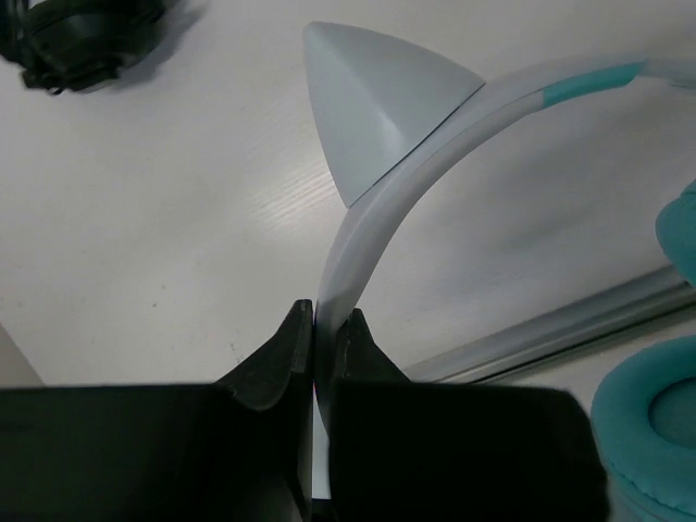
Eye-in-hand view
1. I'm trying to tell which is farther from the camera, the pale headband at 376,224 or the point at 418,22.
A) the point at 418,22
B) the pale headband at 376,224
A)
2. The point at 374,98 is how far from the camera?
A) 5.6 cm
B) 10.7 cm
B)
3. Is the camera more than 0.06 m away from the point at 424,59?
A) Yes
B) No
A)
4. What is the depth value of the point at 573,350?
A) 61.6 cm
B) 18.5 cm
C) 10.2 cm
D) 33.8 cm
D)
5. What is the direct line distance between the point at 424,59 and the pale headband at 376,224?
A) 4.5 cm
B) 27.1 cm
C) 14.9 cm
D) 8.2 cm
A)
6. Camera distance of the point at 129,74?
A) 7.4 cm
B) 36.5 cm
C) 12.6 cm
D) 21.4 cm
B)
